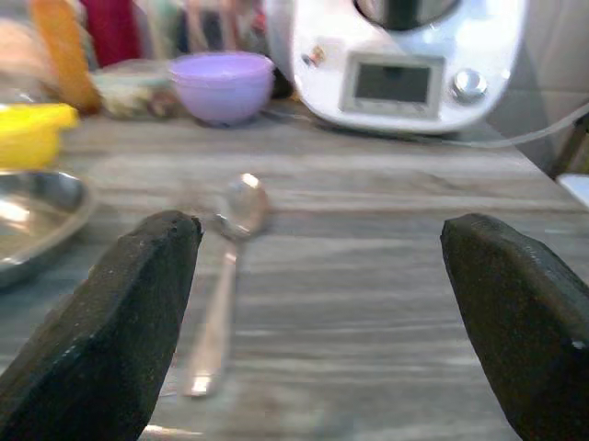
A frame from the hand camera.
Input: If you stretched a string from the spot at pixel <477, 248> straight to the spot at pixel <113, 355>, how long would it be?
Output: approximately 76 mm
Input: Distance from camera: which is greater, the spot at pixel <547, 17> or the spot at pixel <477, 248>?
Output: the spot at pixel <547, 17>
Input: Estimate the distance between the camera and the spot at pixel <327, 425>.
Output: approximately 161 mm
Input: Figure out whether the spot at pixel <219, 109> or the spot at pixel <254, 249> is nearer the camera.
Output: the spot at pixel <254, 249>
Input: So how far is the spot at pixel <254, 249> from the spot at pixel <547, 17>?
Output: approximately 721 mm
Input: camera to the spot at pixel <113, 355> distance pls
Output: approximately 59 mm
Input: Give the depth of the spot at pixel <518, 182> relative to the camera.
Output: approximately 375 mm
